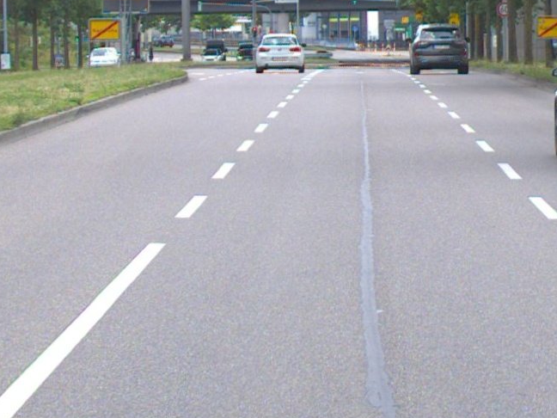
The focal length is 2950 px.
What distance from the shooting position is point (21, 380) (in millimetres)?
12661

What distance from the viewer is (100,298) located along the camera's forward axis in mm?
16554

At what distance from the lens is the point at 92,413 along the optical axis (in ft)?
38.1

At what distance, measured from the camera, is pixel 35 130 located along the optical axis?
37.8 m

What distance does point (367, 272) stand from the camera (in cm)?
1840

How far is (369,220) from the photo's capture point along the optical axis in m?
23.1

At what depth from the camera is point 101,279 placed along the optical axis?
58.5ft

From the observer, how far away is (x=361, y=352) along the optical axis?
1400 centimetres

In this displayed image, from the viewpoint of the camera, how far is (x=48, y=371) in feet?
42.9
